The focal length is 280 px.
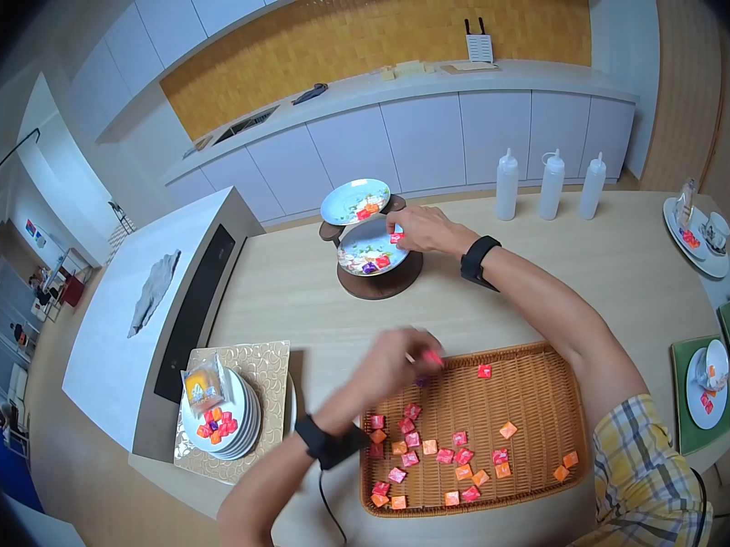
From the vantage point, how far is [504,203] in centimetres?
57.4

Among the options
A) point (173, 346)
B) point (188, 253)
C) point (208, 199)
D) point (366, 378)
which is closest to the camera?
point (366, 378)

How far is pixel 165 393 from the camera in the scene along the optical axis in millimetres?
452

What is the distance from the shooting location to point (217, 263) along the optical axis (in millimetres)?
703

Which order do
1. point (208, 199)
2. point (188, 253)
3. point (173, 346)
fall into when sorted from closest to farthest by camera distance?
point (173, 346), point (188, 253), point (208, 199)

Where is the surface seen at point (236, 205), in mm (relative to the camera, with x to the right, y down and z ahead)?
(-408, -215, 809)

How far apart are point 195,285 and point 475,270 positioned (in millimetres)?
632

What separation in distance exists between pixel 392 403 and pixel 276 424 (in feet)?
0.67

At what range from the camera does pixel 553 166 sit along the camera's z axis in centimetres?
46.9

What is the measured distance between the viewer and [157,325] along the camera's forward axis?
510mm

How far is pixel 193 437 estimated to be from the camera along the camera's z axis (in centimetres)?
39.8

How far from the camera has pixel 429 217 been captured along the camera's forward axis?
405 millimetres

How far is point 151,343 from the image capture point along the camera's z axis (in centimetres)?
48.0

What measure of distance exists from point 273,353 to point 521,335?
46.9 cm

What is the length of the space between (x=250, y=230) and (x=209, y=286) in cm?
28.0

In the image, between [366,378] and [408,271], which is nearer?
[366,378]

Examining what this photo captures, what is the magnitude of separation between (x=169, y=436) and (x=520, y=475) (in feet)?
2.21

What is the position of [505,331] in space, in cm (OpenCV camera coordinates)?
(25.5, 10.5, 45.8)

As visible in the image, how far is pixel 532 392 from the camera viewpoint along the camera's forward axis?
0.37 meters

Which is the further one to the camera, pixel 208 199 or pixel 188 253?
pixel 208 199

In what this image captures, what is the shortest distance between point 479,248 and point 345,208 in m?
0.32

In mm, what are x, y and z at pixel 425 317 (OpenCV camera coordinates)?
(115, 84, 521)
